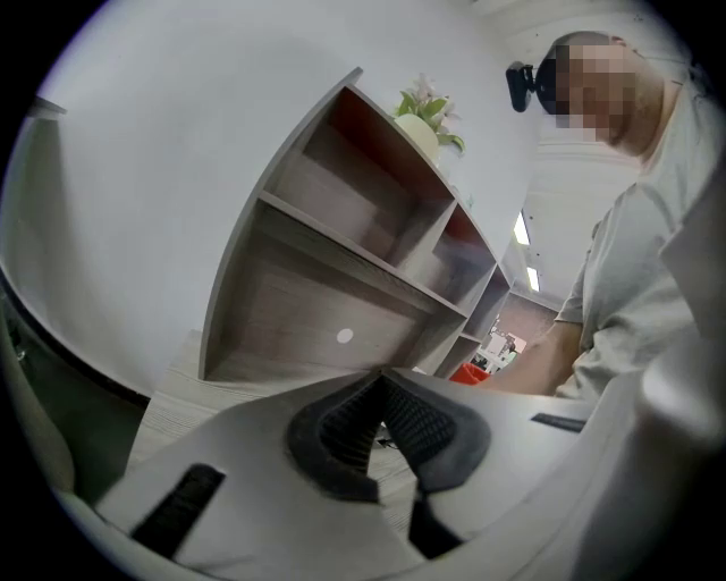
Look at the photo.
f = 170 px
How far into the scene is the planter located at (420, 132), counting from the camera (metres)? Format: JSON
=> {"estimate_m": 0.285}
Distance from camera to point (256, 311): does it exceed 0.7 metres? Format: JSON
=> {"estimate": false}
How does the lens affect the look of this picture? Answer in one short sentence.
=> A wide fisheye lens bends straight lines and leaves the corners dark.
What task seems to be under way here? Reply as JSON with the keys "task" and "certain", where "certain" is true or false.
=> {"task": "working with a gripper at a mostly empty shelf unit", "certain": false}
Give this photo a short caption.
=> Gripper facing a wooden shelf unit
